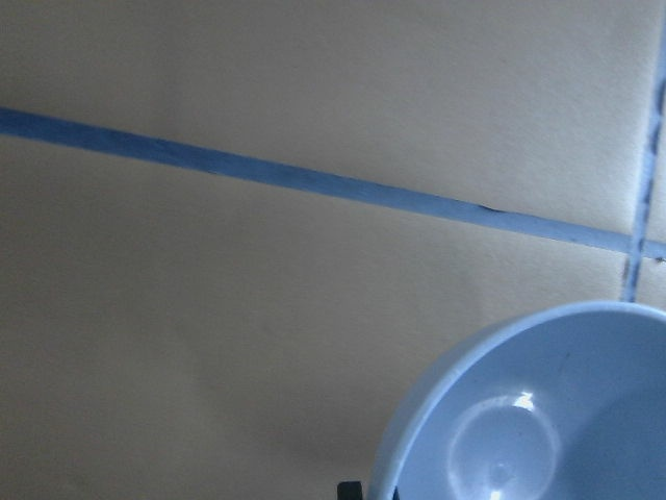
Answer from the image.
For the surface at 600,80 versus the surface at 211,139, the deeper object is the surface at 600,80.
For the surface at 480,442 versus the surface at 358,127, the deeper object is the surface at 358,127.
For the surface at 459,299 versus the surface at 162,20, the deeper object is the surface at 459,299.
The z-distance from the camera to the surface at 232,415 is 8 inches.
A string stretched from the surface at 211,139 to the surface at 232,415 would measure 5 inches.
